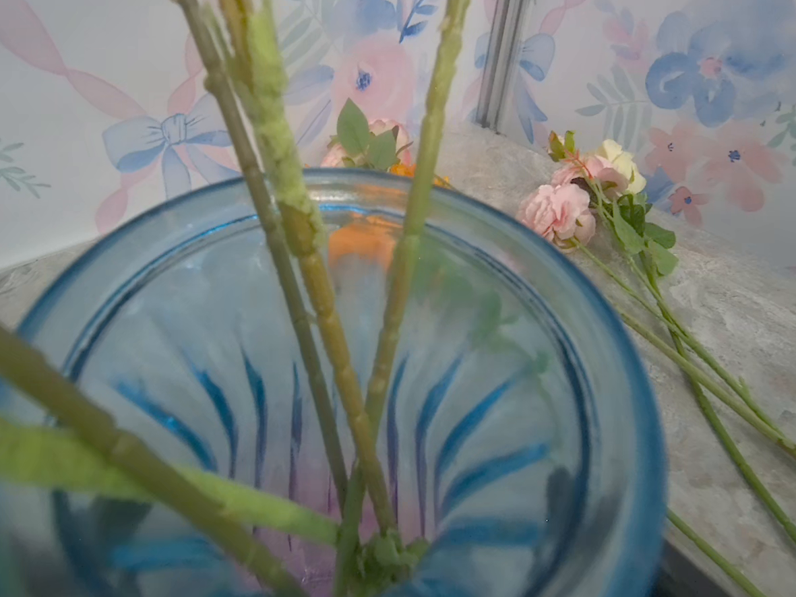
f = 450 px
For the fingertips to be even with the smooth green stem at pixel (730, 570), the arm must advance 8.2 centimeters.
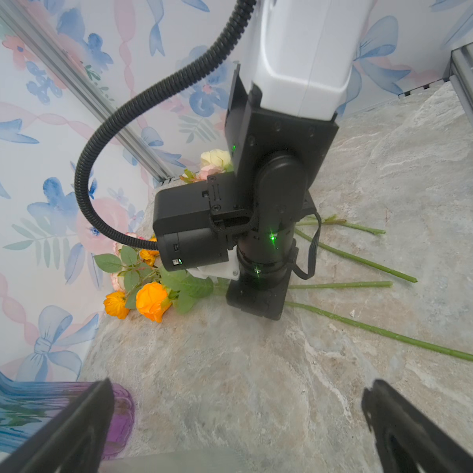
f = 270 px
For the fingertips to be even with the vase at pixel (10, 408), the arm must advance 13.1 centimeters.
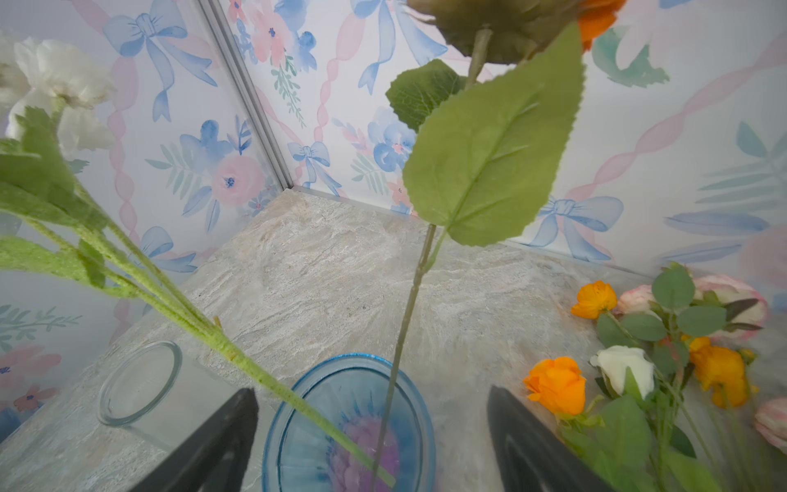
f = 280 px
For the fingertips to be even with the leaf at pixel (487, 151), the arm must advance 6.3 centimeters.
